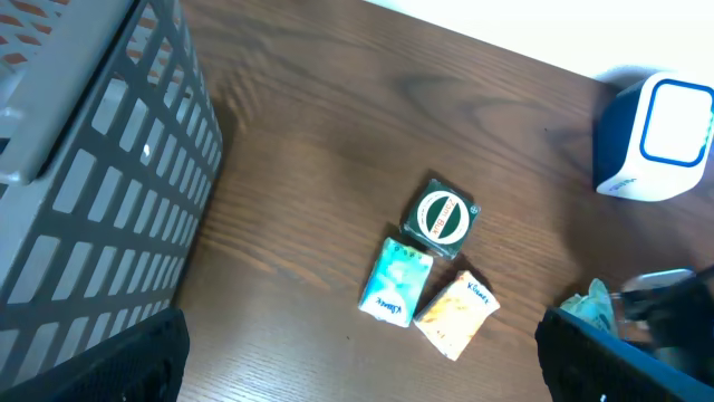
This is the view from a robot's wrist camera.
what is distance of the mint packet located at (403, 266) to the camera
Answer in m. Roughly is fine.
0.36 meters
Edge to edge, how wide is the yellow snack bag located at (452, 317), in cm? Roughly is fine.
5 centimeters
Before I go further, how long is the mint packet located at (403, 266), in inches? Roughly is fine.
3 inches
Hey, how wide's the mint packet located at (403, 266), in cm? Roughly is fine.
5 centimeters
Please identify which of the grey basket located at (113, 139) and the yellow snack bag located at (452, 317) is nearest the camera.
the grey basket
